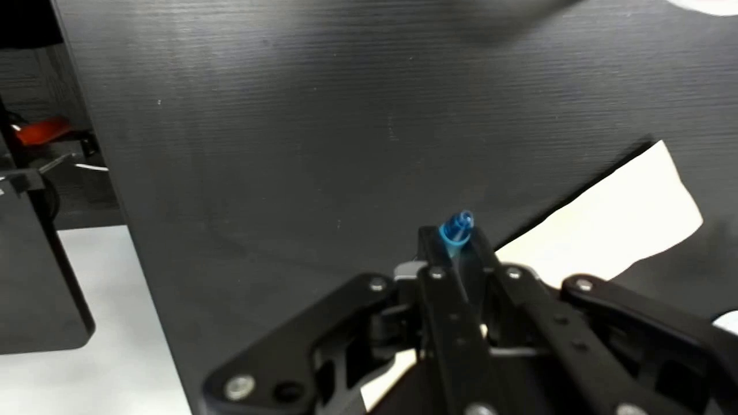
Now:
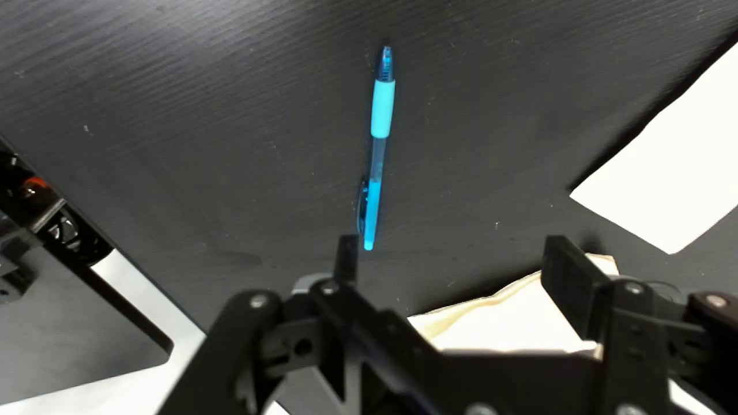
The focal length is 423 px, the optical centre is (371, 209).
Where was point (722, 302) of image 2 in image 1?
[588, 285]
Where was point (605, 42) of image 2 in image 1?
[532, 157]
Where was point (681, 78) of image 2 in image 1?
[570, 193]
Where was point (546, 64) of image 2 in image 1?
[497, 159]
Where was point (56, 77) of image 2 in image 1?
[159, 58]
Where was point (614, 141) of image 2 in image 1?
[525, 224]
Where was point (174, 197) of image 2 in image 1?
[199, 177]
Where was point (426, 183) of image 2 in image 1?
[397, 220]
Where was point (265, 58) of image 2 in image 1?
[321, 97]
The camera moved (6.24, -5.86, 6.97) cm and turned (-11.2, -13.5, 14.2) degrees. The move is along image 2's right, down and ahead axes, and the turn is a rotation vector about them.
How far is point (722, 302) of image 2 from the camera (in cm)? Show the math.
Match in image 1: (588, 285)
Lens distortion: small
Without the rotation = (588, 285) rotated by (11.2, 13.5, -14.2) degrees = (736, 129)
Parallax in y = 129 - 302 = -173 px
Pixels from centre = 129 - 209 = -80 px
Depth = (focal length × move down - pixels from centre × move ahead) / parallax = (423 × (-5.86) - (-80) × 6.97) / (-173) = (-2478.78 - (-557.6)) / (-173) = -1921.18 / (-173) = 11.1 cm
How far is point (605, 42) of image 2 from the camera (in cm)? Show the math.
Match in image 1: (532, 157)
Lens distortion: small
Without the rotation = (532, 157) rotated by (11.2, 13.5, -14.2) degrees = (640, -3)
Parallax in y = -3 - 42 = -45 px
Pixels from centre = -3 - 209 = -212 px
Depth = (focal length × move down - pixels from centre × move ahead) / parallax = (423 × (-5.86) - (-212) × 6.97) / (-45) = (-2478.78 - (-1477.64)) / (-45) = -1001.14 / (-45) = 22.2 cm
